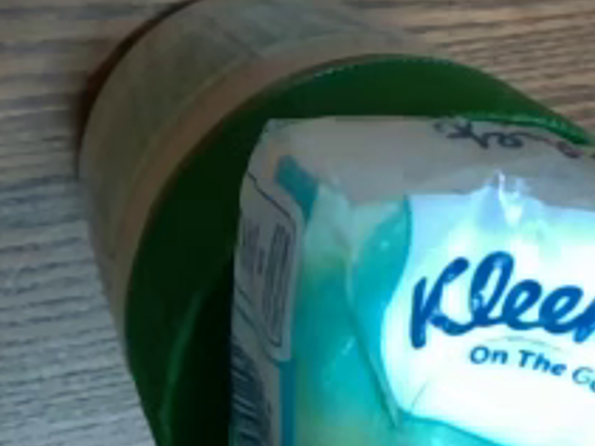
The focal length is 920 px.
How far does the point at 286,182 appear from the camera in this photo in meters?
0.08

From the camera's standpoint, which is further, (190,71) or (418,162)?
(190,71)

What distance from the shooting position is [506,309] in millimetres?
76

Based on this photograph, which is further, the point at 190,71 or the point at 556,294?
the point at 190,71

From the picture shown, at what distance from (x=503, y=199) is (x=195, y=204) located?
4.3 cm

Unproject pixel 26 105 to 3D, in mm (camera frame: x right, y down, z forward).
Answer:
(-47, -20, 162)

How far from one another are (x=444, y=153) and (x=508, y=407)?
2.3 cm

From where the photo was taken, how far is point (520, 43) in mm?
187

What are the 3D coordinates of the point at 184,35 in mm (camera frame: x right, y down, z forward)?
(-18, -30, 150)

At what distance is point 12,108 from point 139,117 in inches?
1.39

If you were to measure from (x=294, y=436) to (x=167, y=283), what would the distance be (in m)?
0.03

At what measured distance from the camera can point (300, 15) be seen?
150 mm

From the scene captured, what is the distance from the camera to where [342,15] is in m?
0.16

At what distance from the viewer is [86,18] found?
0.16m

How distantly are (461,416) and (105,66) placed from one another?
0.11m

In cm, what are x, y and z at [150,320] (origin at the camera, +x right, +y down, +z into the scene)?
(-1.7, 1.1, 10.7)

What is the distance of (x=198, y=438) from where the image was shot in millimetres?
100

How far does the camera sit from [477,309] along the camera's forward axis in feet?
0.25

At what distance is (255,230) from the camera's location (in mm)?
81

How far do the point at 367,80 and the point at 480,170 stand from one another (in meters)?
0.04
